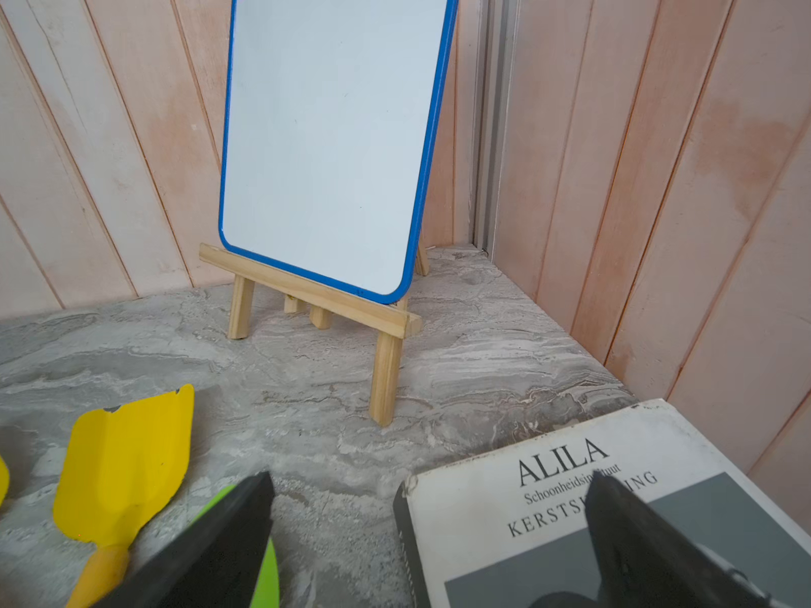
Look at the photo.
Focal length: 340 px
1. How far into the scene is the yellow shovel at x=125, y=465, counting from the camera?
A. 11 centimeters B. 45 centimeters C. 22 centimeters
C
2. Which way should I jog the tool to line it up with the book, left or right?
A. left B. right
B
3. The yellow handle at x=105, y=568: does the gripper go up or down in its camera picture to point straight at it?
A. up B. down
B
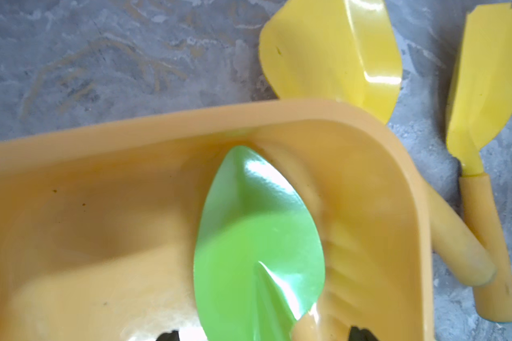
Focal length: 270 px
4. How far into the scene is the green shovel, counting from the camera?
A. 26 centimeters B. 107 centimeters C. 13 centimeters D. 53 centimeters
C
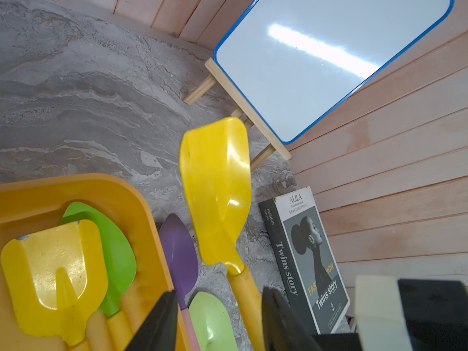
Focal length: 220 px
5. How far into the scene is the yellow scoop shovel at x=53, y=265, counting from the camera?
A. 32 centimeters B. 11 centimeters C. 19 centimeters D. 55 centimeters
C
